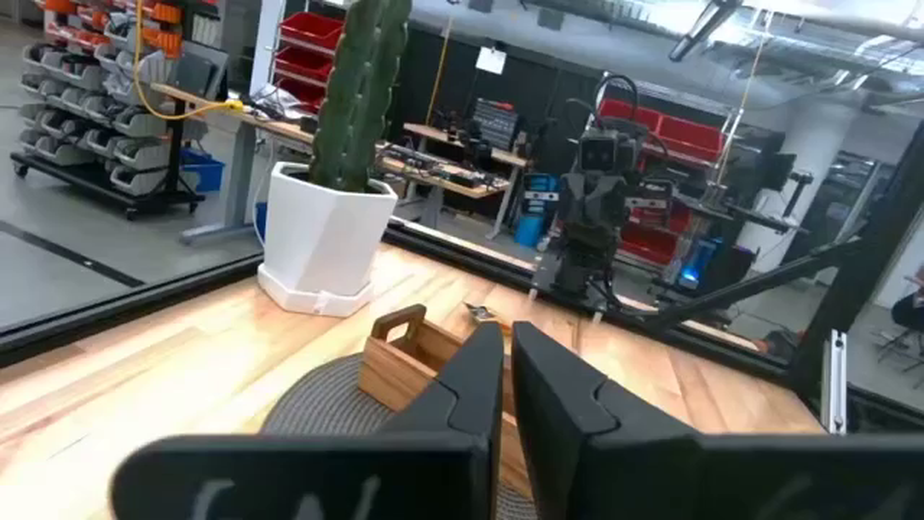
### Checking alignment with the wooden tray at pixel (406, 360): does the arm go left or right?
left

### How far above or below the gripper's pointing line does the wooden tray sit in the in-hand camera? Round it.
down 6 in

### Which way, and how far, should the hand shift sideways to be centered on the green cactus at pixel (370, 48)? Round it.
left 4 in

### Would moving the gripper 25 in in its pointing direction leave it still before the green cactus? Write 1 for yes and 0 for no.
0

